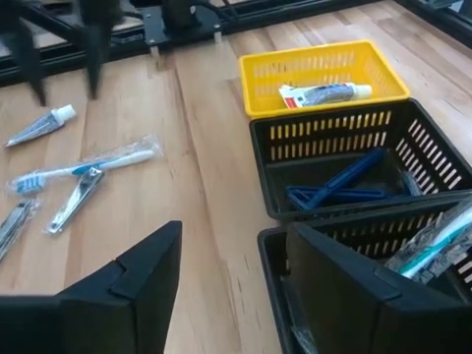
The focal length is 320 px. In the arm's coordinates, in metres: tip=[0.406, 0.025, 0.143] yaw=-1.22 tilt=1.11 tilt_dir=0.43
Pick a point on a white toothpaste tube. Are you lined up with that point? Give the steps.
White toothpaste tube: at (52, 121)
Where the gripper would land, going straight down: (259, 353)
Error right in the image ≈ -0.239 m
Error up in the image ≈ 0.275 m
Image right, in the arm's axes = (cos(yaw), sin(yaw)) = (cos(-1.22), sin(-1.22)) = (0.344, -0.939)
Image up, in the arm's axes = (-sin(yaw), cos(yaw)) = (0.939, 0.344)
Move = error right × image right + error up × image up = -0.239 × (0.344, -0.939) + 0.275 × (0.939, 0.344) = (0.176, 0.319) m
New position = tip + move = (0.406, 0.025) + (0.176, 0.319) = (0.582, 0.344) m
Distance to move = √(0.176² + 0.319²) = 0.364 m
Lined up (within 0.02 m)? 0.364 ≥ 0.02, so no
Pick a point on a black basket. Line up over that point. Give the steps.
Black basket: at (310, 144)
Where the gripper would land, going straight down: (259, 353)
Error right in the image ≈ 0.069 m
Error up in the image ≈ 0.181 m
Image right, in the arm's axes = (cos(yaw), sin(yaw)) = (cos(-1.22), sin(-1.22)) = (0.344, -0.939)
Image up, in the arm's axes = (-sin(yaw), cos(yaw)) = (0.939, 0.344)
Move = error right × image right + error up × image up = 0.069 × (0.344, -0.939) + 0.181 × (0.939, 0.344) = (0.194, -0.003) m
New position = tip + move = (0.406, 0.025) + (0.194, -0.003) = (0.600, 0.022) m
Distance to move = √(0.194² + (-0.003)²) = 0.194 m
Lined up already (within 0.02 m)? 0.194 ≥ 0.02, so no
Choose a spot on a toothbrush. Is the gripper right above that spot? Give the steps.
Toothbrush: at (29, 183)
Where the gripper would land, going straight down: (259, 353)
Error right in the image ≈ -0.237 m
Error up in the image ≈ 0.174 m
Image right, in the arm's axes = (cos(yaw), sin(yaw)) = (cos(-1.22), sin(-1.22)) = (0.344, -0.939)
Image up, in the arm's axes = (-sin(yaw), cos(yaw)) = (0.939, 0.344)
Move = error right × image right + error up × image up = -0.237 × (0.344, -0.939) + 0.174 × (0.939, 0.344) = (0.082, 0.282) m
New position = tip + move = (0.406, 0.025) + (0.082, 0.282) = (0.488, 0.307) m
Distance to move = √(0.082² + 0.282²) = 0.294 m
Lined up (within 0.02 m)? 0.294 ≥ 0.02, so no
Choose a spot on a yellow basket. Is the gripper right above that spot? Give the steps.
Yellow basket: at (349, 62)
Where the gripper would land, going straight down: (259, 353)
Error right in the image ≈ 0.137 m
Error up in the image ≈ 0.296 m
Image right, in the arm's axes = (cos(yaw), sin(yaw)) = (cos(-1.22), sin(-1.22)) = (0.344, -0.939)
Image up, in the arm's axes = (-sin(yaw), cos(yaw)) = (0.939, 0.344)
Move = error right × image right + error up × image up = 0.137 × (0.344, -0.939) + 0.296 × (0.939, 0.344) = (0.325, -0.027) m
New position = tip + move = (0.406, 0.025) + (0.325, -0.027) = (0.731, -0.002) m
Distance to move = √(0.325² + (-0.027)²) = 0.326 m
Lined up (within 0.02 m)? 0.326 ≥ 0.02, so no
